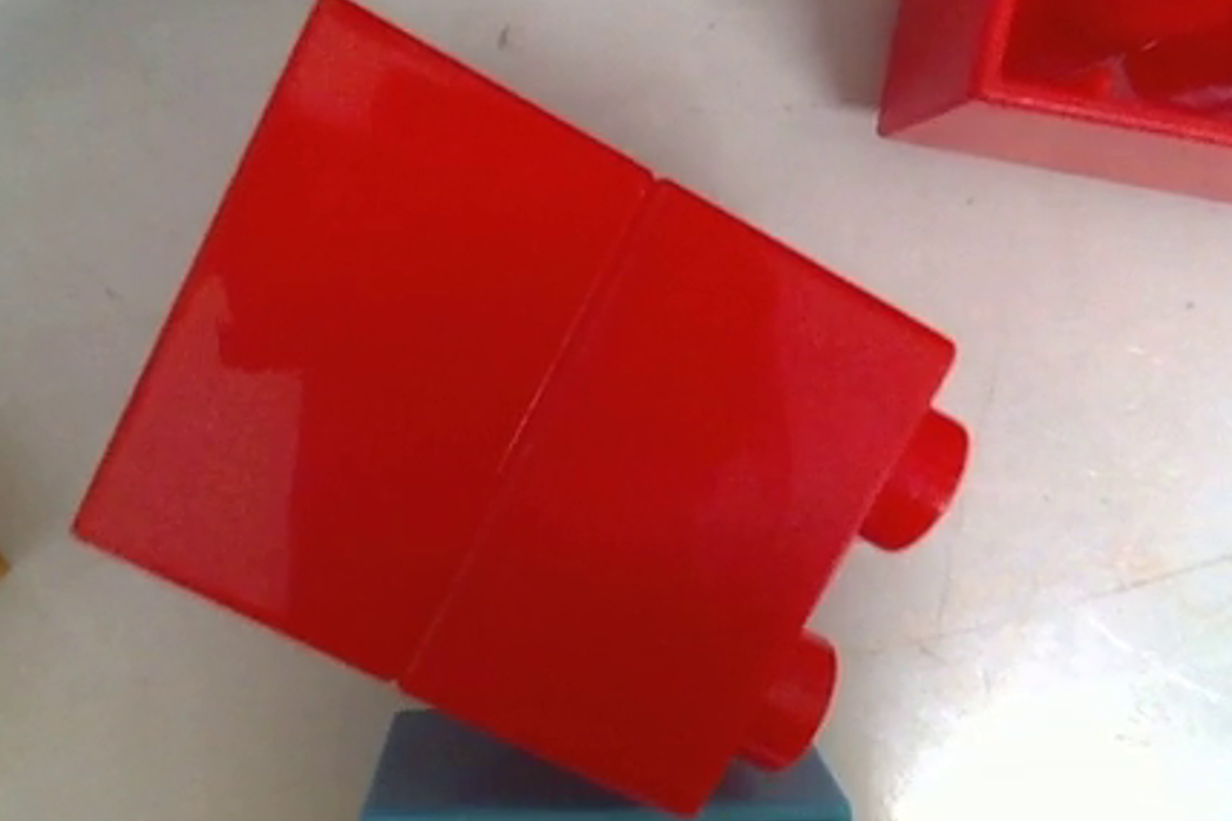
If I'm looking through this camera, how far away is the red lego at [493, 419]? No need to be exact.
0.06 m
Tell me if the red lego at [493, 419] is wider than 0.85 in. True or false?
true
